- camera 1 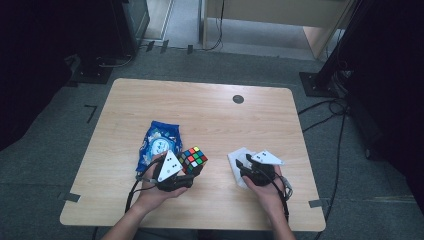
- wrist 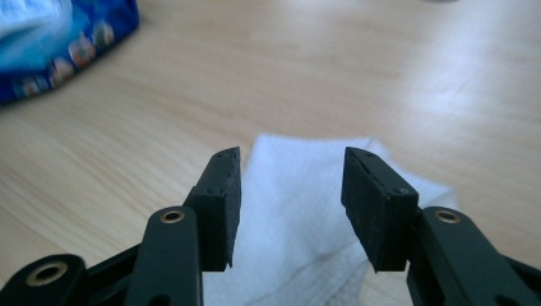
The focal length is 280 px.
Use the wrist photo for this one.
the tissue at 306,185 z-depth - 0.152 meters
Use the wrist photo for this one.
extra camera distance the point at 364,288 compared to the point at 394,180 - 0.045 meters
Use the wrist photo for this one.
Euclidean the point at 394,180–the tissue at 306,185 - 0.079 meters
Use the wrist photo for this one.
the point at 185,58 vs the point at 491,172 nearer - the point at 491,172
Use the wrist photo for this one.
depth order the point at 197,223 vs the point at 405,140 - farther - the point at 405,140
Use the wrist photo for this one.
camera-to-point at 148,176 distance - 0.162 meters
